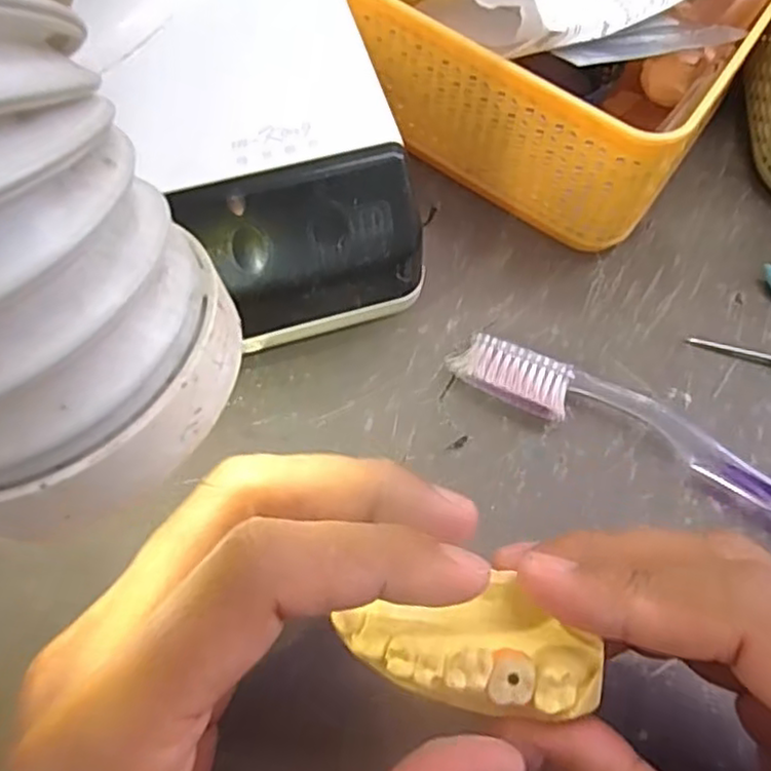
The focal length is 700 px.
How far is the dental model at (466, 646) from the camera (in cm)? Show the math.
Endpoints: (332, 626), (604, 652)
True span ≈ 5.9 cm
Span in the image = √((604 − 332)² + (652 − 626)²) = 273 px
Distance = focal length × true span / span in the image = 700 × 5.9 / 273 = 15.1 cm
